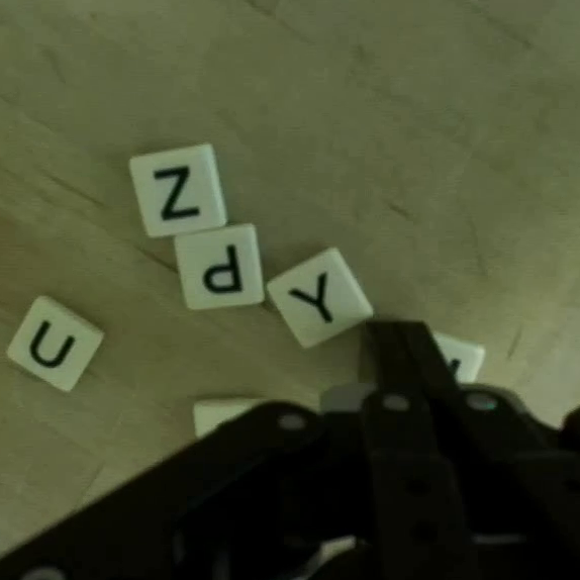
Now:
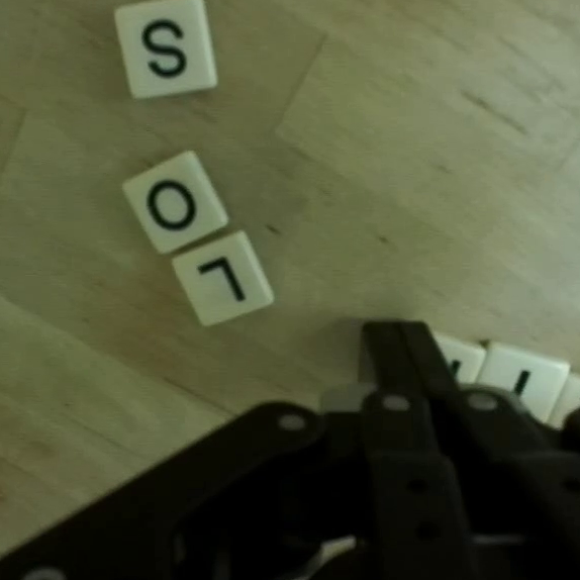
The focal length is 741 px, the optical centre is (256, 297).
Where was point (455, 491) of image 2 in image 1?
on the gripper
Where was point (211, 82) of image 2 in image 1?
hidden
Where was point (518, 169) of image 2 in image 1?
hidden
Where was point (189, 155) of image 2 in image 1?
hidden
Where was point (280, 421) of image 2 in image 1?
on the gripper
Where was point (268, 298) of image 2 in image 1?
out of view
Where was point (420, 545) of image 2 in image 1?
on the gripper
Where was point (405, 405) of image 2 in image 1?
on the gripper
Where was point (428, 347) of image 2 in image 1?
on the gripper
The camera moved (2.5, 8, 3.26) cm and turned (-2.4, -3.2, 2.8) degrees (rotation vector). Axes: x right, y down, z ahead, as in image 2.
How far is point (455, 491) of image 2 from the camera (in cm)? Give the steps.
Match in image 1: it moves with the camera, so can't triangulate
Estimated depth: about 9.6 cm
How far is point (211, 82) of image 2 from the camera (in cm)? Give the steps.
Match in image 1: hidden, so can't triangulate
Estimated depth: about 15.5 cm
